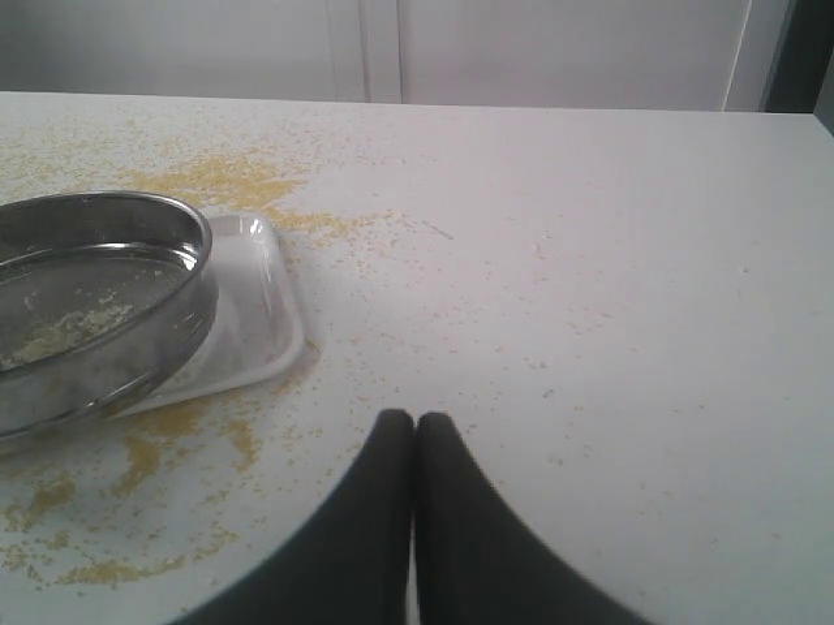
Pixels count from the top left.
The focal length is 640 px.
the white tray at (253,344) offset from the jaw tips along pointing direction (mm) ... 253
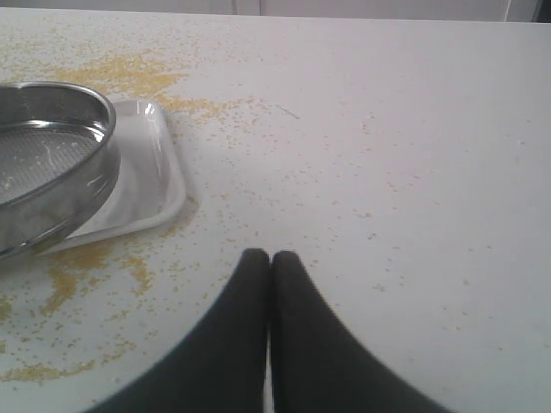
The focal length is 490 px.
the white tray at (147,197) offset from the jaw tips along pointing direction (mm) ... 256
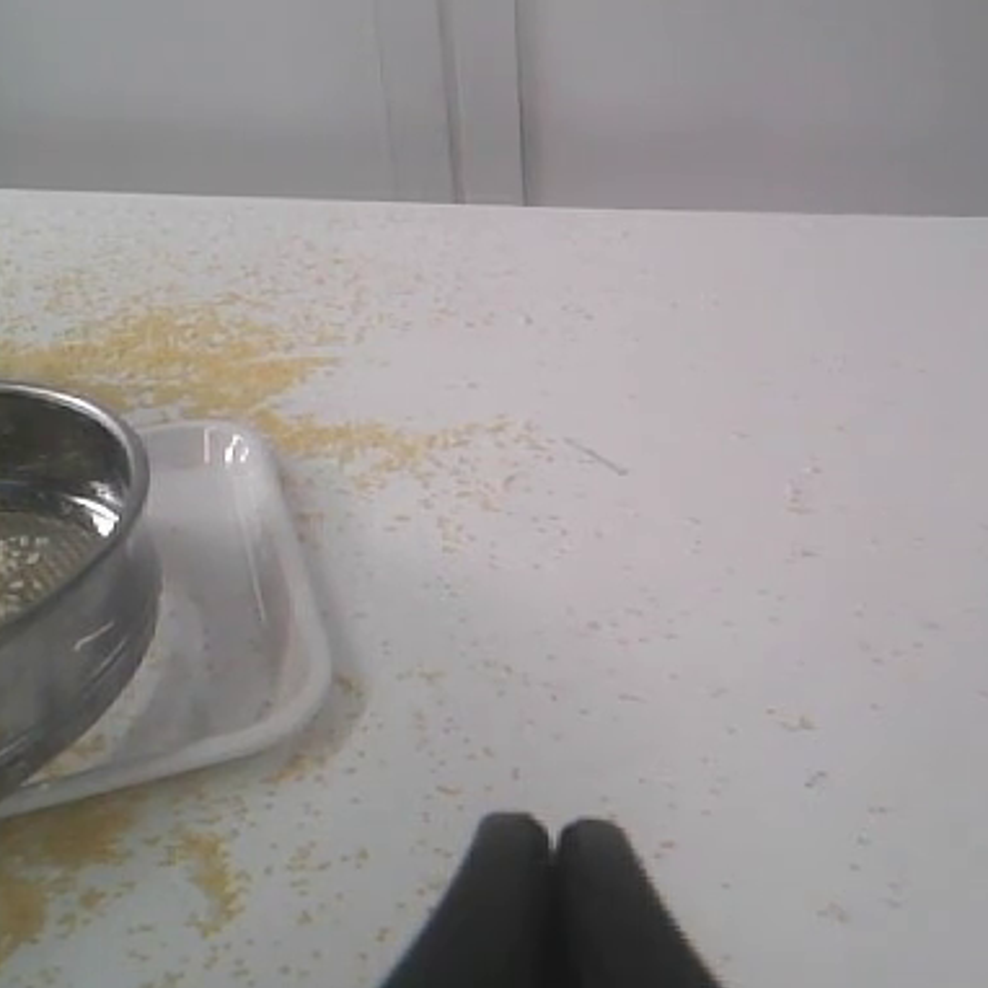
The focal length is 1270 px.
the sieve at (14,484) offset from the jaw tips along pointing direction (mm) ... 334
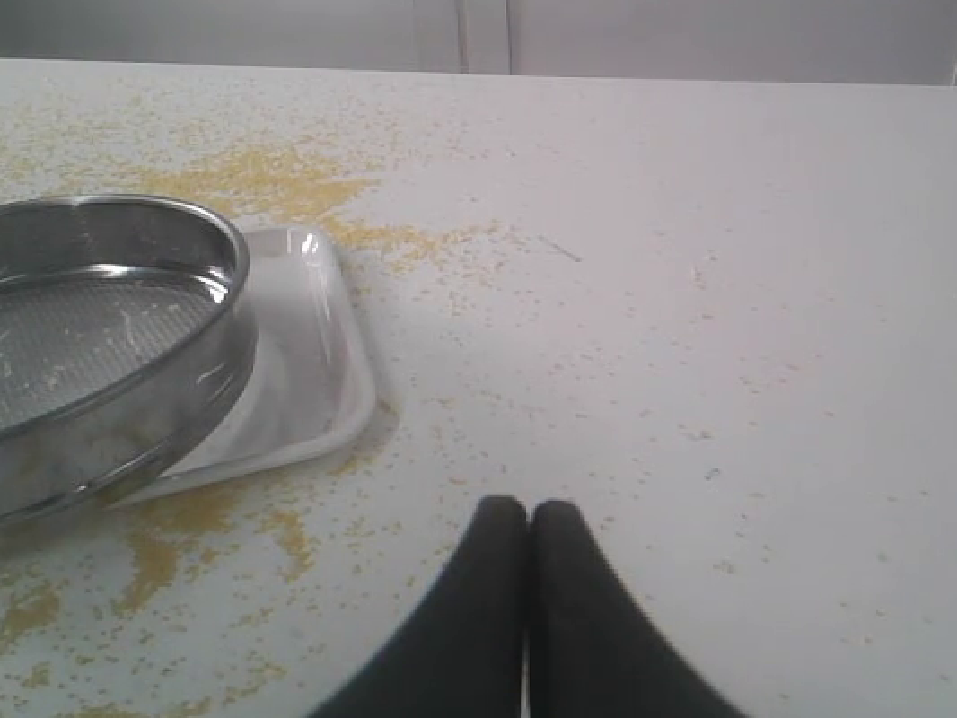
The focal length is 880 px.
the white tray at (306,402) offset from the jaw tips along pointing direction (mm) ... 256
